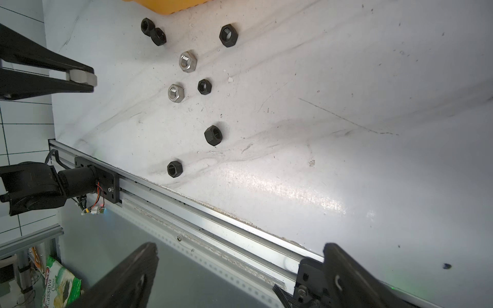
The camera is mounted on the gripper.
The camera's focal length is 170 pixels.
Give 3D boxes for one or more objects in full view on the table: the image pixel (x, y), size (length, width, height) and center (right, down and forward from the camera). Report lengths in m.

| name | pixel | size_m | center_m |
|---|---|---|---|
| black hex nut | [213, 135] | [0.025, 0.013, 0.023] | [-0.045, -0.024, 0.243] |

